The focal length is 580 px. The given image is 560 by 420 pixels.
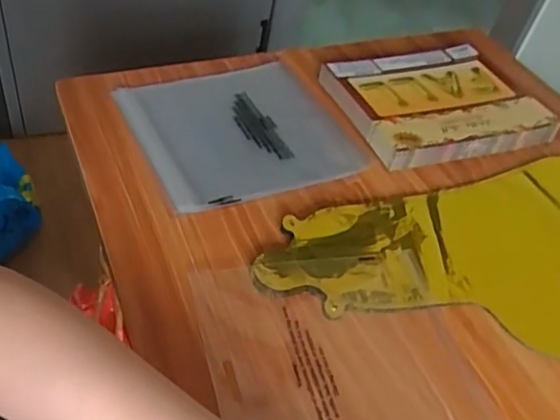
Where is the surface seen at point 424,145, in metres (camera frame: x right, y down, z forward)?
(0.132, -0.055, 0.605)

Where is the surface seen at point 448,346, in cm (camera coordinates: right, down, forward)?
(12.5, 10.8, 45.9)

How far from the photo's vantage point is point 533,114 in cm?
66.8

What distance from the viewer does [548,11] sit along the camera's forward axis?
0.915 meters

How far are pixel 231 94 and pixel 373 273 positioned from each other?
0.277 metres

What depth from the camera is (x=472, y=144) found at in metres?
0.626

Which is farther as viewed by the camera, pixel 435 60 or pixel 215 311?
pixel 435 60

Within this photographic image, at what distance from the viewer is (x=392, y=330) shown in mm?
457

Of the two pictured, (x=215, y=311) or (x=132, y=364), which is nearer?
(x=132, y=364)

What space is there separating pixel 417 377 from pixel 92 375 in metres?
0.240

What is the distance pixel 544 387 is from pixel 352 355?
139 millimetres

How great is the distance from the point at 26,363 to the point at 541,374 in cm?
36.8

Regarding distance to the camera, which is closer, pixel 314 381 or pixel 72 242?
pixel 314 381

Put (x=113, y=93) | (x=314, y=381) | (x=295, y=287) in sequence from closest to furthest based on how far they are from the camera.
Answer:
(x=314, y=381) → (x=295, y=287) → (x=113, y=93)

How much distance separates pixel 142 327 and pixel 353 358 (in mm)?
162

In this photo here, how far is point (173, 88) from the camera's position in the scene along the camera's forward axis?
649 mm

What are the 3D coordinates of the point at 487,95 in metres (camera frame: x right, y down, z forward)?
(0.211, -0.113, 0.691)

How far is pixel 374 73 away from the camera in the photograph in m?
0.690

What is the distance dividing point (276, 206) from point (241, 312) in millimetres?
133

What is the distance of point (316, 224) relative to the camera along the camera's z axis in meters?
0.517

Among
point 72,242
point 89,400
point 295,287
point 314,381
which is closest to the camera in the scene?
point 89,400

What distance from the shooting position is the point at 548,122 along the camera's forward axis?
0.660 meters

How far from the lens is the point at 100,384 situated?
31.2 centimetres
